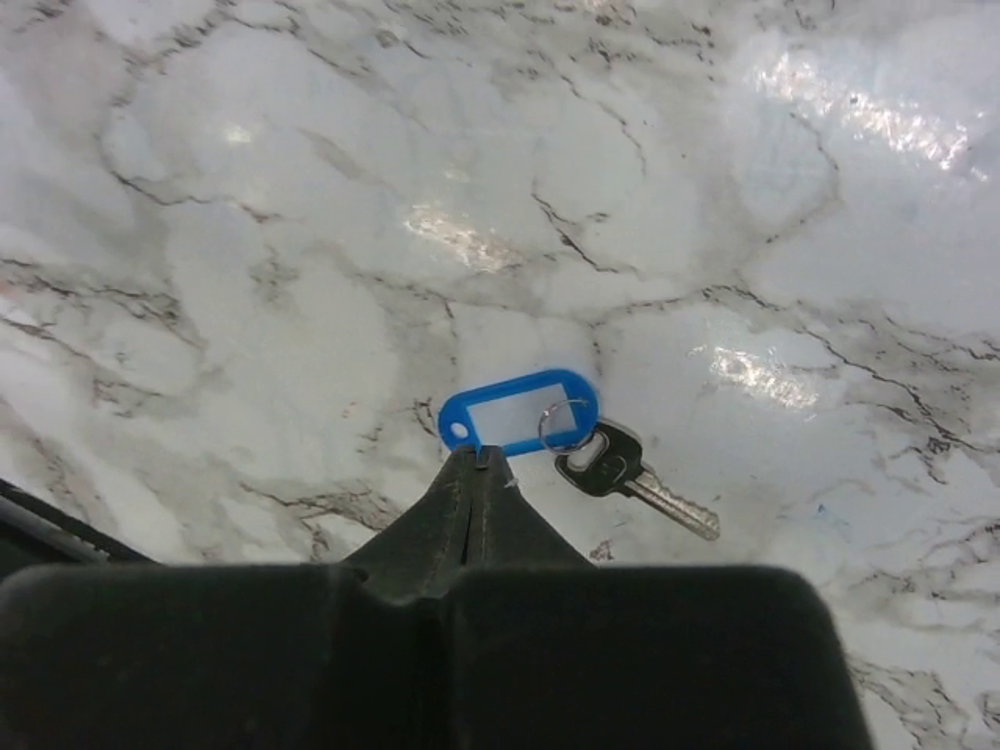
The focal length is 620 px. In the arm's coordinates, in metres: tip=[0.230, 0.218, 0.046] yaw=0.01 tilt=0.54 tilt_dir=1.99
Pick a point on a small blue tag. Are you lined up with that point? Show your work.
Small blue tag: pixel (474, 417)
Spot straight below the gripper: (509, 404)
Gap right in the picture: about -0.011 m
Gap up in the picture: about -0.006 m
Picture right, in the arm's axes = (cos(yaw), sin(yaw)) = (cos(0.01), sin(0.01)) = (1.000, 0.010)
Picture up, in the arm's axes = (-sin(yaw), cos(yaw)) = (-0.010, 1.000)
Move = gap right * picture right + gap up * picture up = -0.011 * (1.000, 0.010) + (-0.006) * (-0.010, 1.000) = (-0.011, -0.006) m
New position = tip + move = (0.230, 0.218) + (-0.011, -0.006) = (0.219, 0.212) m
Distance to move = sqrt((-0.011)^2 + (-0.006)^2) = 0.013 m
Lined up (within 0.02 m)? 0.013 < 0.02, so yes
